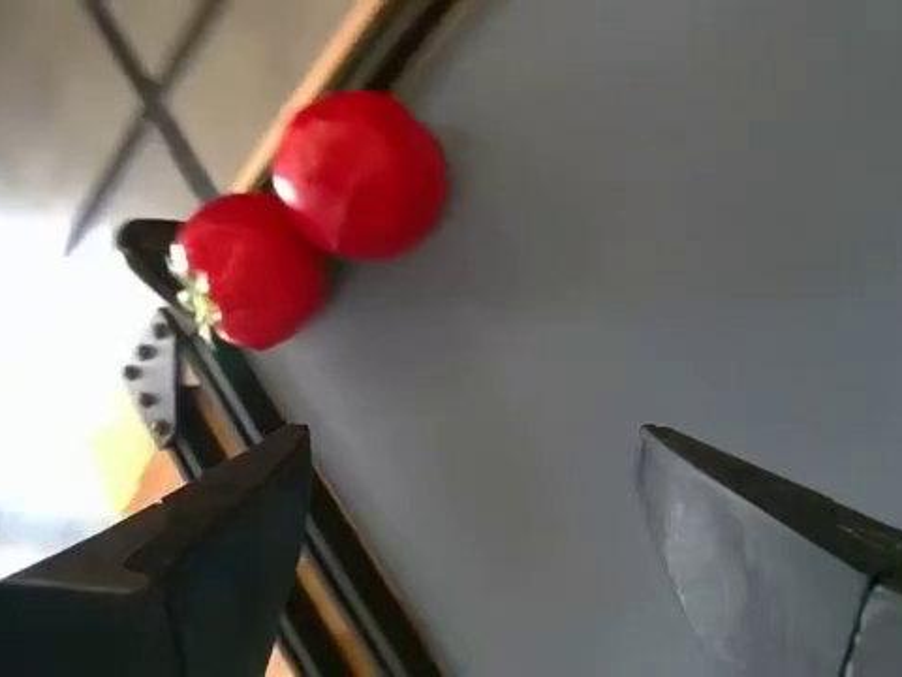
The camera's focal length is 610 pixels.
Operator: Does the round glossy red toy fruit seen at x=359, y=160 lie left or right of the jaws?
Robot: Left
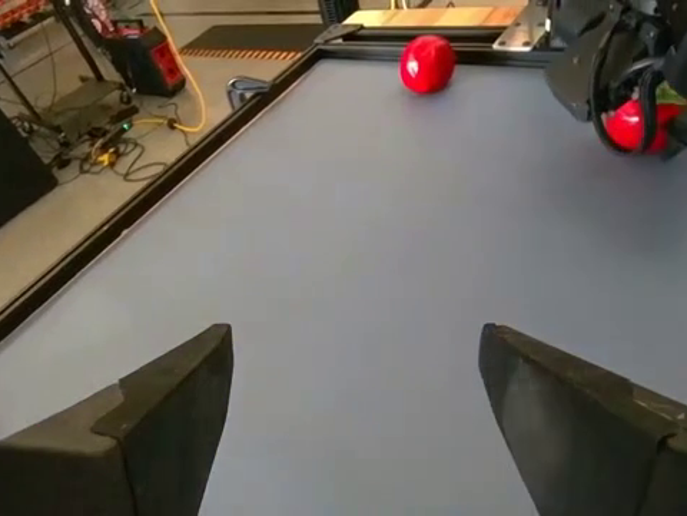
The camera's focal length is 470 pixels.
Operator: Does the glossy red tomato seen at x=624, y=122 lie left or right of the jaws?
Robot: Right
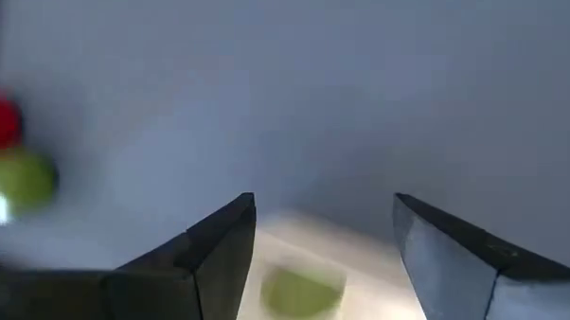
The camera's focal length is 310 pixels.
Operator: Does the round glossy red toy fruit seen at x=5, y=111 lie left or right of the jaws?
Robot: Left
